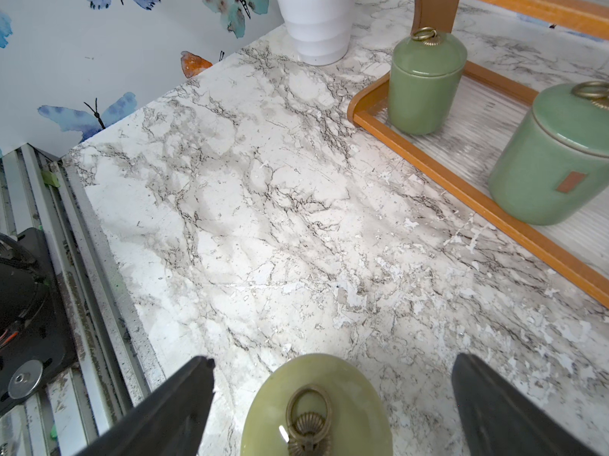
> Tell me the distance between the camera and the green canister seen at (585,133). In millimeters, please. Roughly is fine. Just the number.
176
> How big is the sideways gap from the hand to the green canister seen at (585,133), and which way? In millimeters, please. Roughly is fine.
177 right
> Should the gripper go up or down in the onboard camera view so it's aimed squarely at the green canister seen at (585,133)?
up
